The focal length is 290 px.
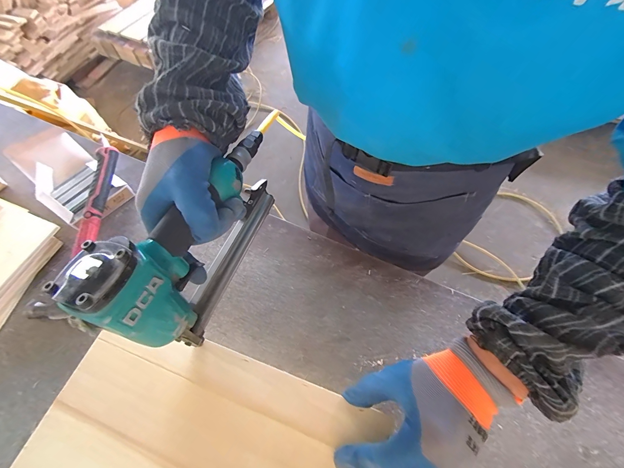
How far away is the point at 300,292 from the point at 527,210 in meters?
1.460

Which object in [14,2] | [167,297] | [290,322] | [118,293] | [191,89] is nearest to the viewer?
[118,293]

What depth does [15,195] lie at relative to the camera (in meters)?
0.629

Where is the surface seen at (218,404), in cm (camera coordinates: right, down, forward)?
(-10.0, 18.3, 30.7)

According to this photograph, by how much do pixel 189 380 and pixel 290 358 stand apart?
0.160 meters

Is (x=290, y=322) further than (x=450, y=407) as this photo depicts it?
Yes

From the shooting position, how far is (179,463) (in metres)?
0.284

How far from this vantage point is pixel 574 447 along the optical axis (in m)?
0.375

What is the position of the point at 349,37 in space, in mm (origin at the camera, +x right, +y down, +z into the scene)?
(32, -164, 240)

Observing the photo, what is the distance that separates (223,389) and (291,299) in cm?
19.0

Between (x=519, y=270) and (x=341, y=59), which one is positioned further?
(x=519, y=270)

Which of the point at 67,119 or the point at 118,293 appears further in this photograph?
the point at 67,119

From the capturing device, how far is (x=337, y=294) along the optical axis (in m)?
0.489

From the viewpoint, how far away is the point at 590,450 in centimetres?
37.1

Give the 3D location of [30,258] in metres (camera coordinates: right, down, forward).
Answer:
(-0.489, 0.043, 0.499)

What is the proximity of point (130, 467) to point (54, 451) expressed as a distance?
8.2cm

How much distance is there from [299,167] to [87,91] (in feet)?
5.568

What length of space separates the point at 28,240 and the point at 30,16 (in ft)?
7.594

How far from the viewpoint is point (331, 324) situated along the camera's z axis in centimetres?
46.3

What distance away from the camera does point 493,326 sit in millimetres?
277

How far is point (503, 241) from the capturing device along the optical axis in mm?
1422

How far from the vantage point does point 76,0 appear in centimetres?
194.8

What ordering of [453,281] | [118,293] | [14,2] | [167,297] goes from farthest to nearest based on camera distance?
[14,2] > [453,281] > [167,297] > [118,293]
